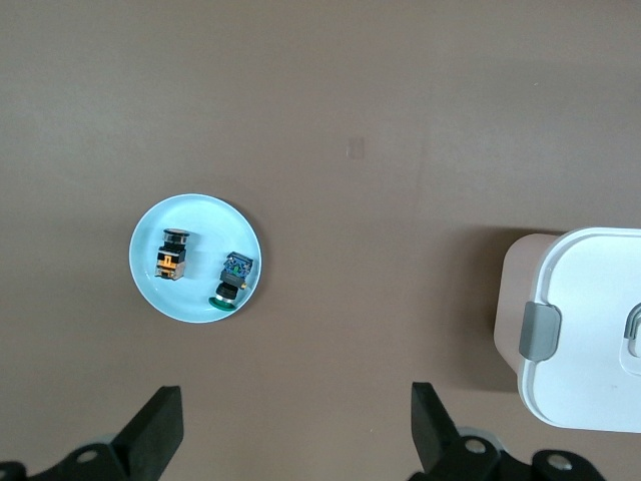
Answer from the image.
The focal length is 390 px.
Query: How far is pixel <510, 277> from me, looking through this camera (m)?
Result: About 0.517 m.
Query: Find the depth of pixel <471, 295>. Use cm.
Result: About 57.6 cm.
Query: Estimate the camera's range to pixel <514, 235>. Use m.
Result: About 0.562 m.
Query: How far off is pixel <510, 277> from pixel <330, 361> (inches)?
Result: About 11.2 in.
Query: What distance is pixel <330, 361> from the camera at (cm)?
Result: About 58.9 cm.
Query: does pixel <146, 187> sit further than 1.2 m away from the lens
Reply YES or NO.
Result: NO.
